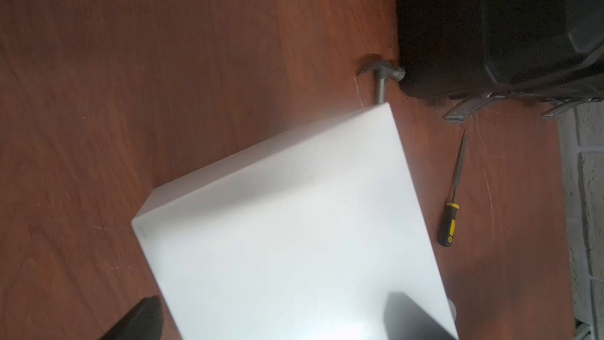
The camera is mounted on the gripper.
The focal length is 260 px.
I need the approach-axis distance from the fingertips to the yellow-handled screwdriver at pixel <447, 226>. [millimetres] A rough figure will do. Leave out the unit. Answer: 231
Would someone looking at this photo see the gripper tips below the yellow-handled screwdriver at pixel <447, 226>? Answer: yes
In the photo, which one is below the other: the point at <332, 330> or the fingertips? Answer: the point at <332, 330>
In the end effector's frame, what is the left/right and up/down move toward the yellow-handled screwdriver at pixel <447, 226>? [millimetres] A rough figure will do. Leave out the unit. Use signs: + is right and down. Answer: [254, 173]
